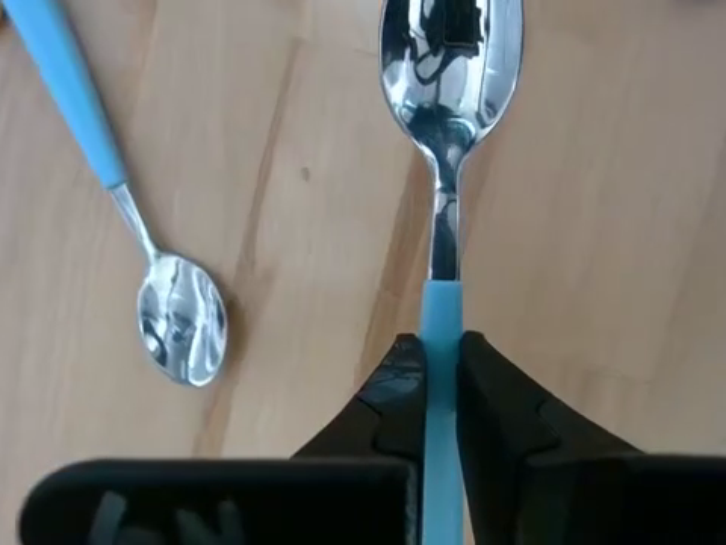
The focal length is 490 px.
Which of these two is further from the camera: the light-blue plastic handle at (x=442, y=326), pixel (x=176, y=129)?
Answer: Pixel (x=176, y=129).
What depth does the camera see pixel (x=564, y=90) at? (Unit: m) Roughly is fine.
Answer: 0.15 metres.
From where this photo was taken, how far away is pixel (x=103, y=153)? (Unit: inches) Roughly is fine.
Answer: 6 inches.
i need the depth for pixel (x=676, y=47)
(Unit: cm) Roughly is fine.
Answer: 15 centimetres.
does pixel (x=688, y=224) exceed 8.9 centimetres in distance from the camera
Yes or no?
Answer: Yes.
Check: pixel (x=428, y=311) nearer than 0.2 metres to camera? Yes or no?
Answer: Yes.
